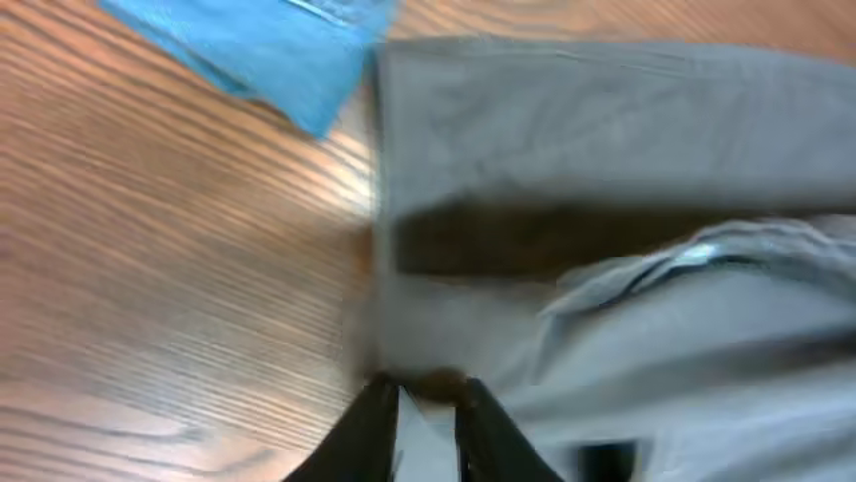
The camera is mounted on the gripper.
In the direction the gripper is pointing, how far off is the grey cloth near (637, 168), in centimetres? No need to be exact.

The grey cloth near (637, 168) is 17 cm ahead.

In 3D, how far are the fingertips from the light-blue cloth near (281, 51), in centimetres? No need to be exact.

Close to 15 cm.

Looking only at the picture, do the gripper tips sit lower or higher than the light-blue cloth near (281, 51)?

The gripper tips are lower in the picture.

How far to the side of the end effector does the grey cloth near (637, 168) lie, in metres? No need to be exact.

It comes to 0.12 m to the right.

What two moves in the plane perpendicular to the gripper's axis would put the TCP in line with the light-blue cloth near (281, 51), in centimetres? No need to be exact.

Move 6 cm to the left and 6 cm up.

